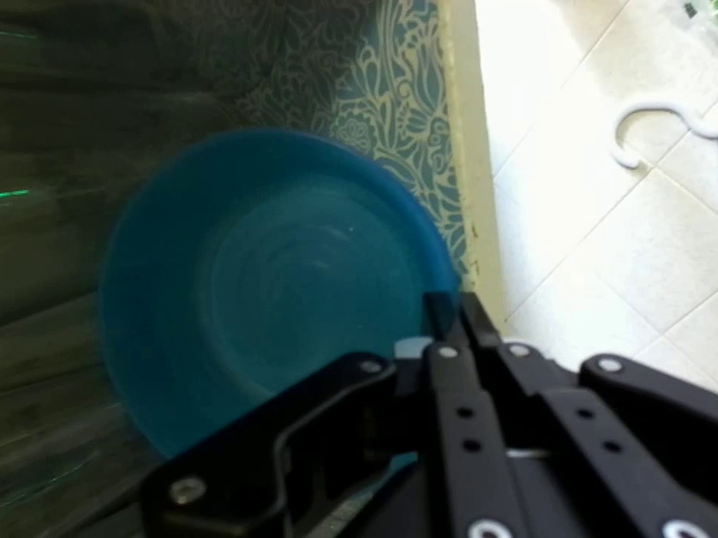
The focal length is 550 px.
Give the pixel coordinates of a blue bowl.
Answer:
(315, 276)

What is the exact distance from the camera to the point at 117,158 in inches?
8.68

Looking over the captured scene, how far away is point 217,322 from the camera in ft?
0.688

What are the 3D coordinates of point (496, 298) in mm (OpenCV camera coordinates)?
(53, 11, 214)

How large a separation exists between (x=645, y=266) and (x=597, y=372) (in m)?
0.436

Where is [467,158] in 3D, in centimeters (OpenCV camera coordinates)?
(3.8, -3.9, 19.7)

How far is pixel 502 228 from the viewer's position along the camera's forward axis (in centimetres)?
58.1

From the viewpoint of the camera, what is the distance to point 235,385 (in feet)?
0.692

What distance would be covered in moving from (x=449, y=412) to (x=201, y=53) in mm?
210

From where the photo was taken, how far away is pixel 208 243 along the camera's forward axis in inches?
8.03

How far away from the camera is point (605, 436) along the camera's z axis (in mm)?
92

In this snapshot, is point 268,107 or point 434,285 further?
point 268,107

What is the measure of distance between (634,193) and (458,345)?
43.0 centimetres

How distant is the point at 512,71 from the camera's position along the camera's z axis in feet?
1.749

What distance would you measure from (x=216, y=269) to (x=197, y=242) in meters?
0.012

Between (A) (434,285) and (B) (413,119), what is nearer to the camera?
(A) (434,285)

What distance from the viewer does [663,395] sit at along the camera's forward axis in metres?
0.110
